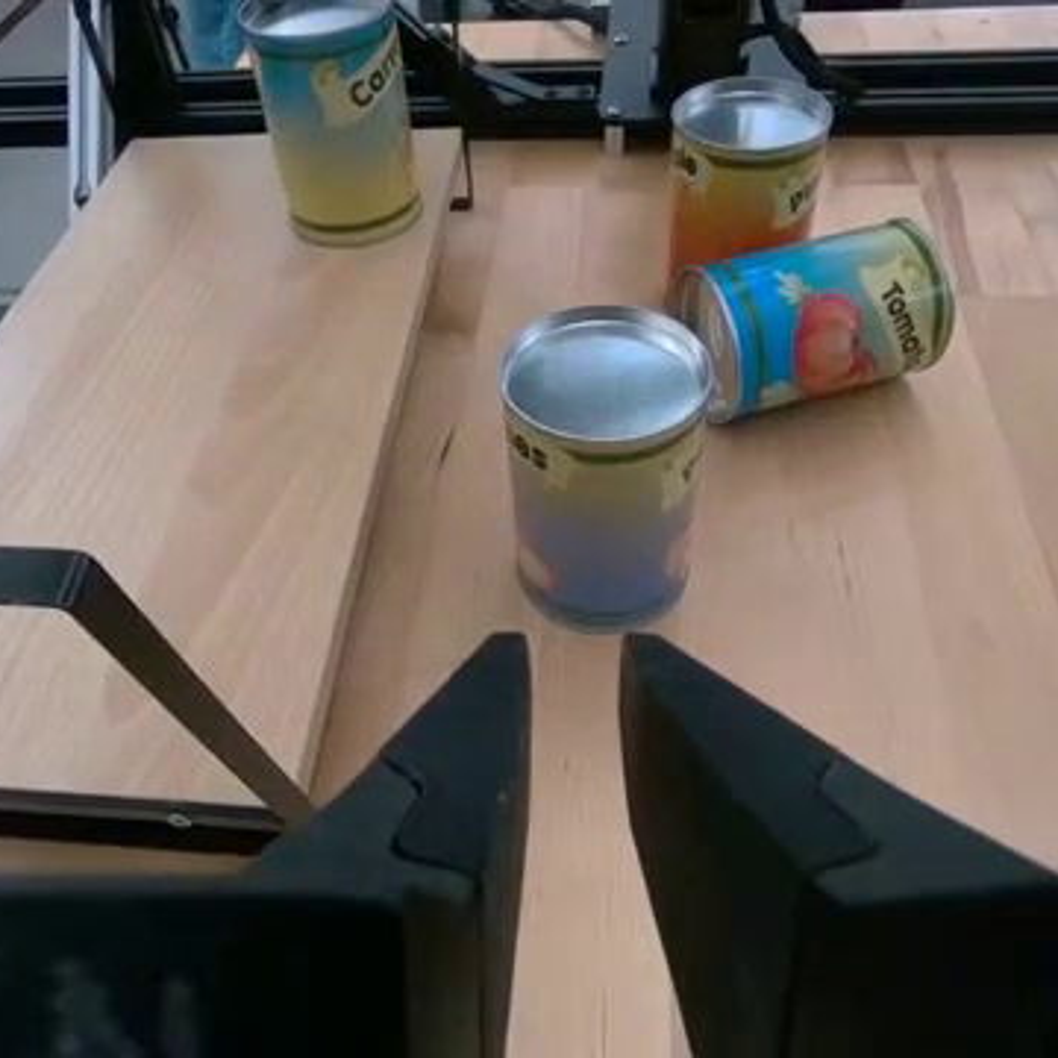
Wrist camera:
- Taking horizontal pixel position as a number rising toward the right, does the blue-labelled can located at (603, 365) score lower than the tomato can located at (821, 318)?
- Yes
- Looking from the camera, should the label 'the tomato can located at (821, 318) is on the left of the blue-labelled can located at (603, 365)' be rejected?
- Yes
